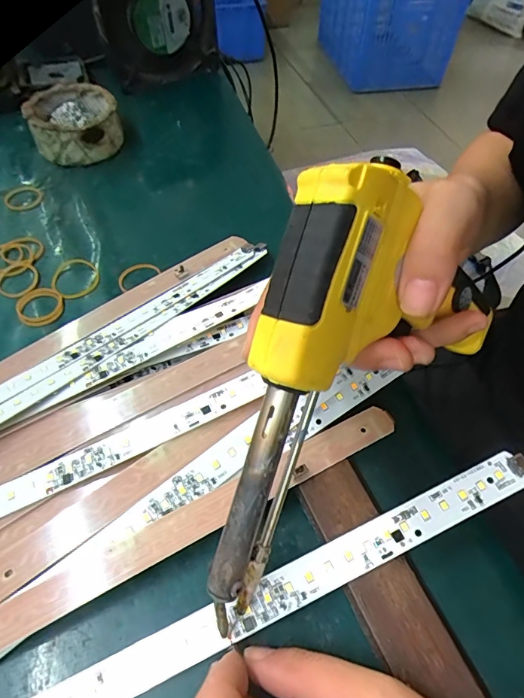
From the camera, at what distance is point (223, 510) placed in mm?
204

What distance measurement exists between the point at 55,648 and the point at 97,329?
0.174 meters

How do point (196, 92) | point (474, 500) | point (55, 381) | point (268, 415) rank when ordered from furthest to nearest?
point (196, 92) → point (55, 381) → point (474, 500) → point (268, 415)

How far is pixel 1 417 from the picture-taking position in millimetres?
234

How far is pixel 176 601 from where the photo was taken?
0.655 feet

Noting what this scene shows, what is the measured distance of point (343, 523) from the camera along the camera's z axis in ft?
0.667

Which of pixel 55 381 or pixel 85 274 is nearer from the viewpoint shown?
pixel 55 381

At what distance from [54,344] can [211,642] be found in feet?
0.633

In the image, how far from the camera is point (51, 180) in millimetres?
412

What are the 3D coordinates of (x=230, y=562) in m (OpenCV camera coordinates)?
(-0.012, 0.080, 0.161)

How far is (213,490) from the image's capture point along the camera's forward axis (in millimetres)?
211

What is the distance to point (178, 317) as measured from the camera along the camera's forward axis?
27.8 centimetres

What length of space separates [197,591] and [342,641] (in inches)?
2.70

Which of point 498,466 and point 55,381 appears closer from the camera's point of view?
point 498,466

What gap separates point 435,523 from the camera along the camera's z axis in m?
0.195

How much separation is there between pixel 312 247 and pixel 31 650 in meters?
0.209

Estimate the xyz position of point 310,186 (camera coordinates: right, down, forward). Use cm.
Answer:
(1.7, -5.7, 15.2)

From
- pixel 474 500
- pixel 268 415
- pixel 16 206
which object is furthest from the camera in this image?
pixel 16 206

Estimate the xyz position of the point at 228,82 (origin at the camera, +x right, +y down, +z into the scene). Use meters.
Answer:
(-0.041, -0.330, 0.533)

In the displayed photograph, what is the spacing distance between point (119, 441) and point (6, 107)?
1.586ft

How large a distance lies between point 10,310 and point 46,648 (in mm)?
215

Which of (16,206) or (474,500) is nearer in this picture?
(474,500)

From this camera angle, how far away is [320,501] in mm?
210
